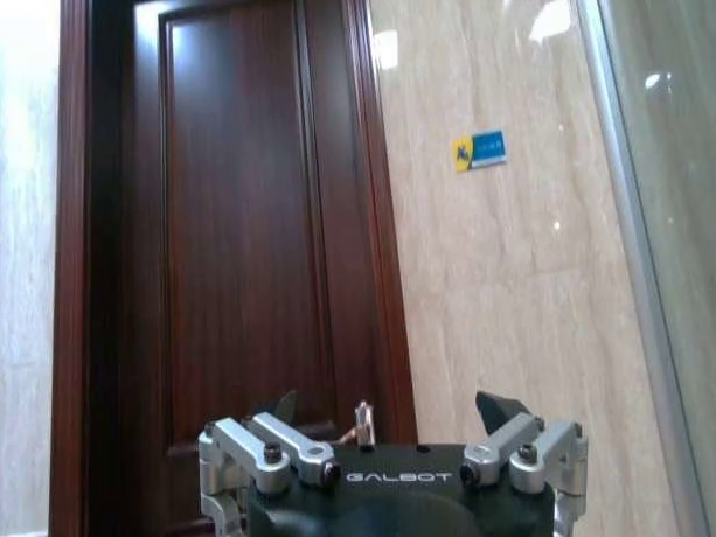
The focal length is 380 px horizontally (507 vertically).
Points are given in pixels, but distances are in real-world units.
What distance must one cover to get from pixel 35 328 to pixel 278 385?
615 mm

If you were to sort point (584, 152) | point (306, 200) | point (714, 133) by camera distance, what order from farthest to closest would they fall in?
1. point (306, 200)
2. point (584, 152)
3. point (714, 133)

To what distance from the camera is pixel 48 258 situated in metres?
0.986

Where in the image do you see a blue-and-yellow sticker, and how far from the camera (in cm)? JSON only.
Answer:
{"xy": [479, 150], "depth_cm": 90.1}

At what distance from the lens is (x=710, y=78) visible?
64.8 cm

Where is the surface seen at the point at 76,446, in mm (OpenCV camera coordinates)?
(-644, 306, 866)

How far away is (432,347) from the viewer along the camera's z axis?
0.840 m

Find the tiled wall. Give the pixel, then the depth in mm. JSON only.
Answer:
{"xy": [504, 294], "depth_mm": 842}

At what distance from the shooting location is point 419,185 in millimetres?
903

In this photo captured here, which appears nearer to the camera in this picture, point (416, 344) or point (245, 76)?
point (416, 344)

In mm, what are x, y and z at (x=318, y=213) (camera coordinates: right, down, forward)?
(-108, -112, 1018)

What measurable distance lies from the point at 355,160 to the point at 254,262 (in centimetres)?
33.9

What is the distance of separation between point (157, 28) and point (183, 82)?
0.564 ft

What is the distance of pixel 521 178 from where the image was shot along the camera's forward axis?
88.1 centimetres

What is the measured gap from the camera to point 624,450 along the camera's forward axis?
760 millimetres

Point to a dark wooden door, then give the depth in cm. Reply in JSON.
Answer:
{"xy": [234, 259], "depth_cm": 102.4}

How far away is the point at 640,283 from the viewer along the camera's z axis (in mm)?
798

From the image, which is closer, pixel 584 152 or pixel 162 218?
pixel 584 152

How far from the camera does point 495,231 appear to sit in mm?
866

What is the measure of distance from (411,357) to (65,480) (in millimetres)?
805
